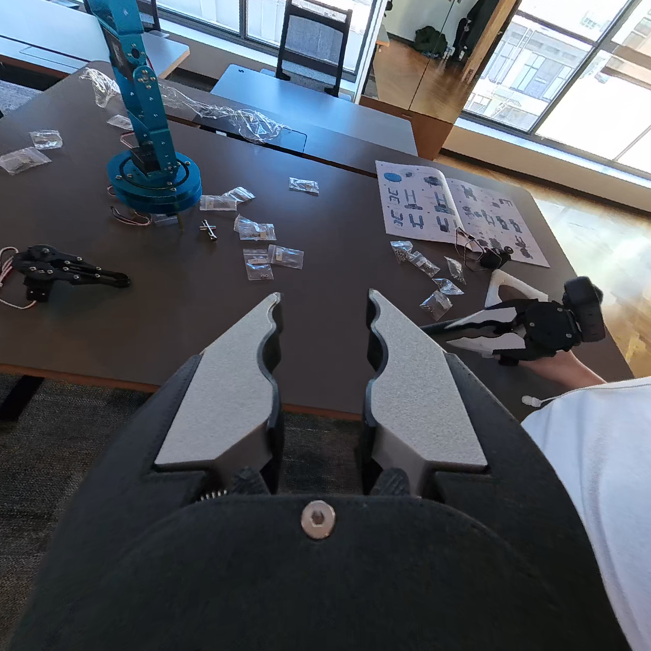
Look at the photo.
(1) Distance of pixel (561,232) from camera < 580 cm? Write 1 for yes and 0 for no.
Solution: 1
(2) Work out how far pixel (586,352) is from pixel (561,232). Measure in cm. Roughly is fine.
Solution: roughly 336 cm
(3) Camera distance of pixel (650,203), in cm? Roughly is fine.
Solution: roughly 367 cm
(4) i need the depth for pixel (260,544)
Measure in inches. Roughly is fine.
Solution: roughly 2 in
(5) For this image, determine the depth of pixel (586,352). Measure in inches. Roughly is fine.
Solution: roughly 22 in
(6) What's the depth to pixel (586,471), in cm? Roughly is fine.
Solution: roughly 24 cm
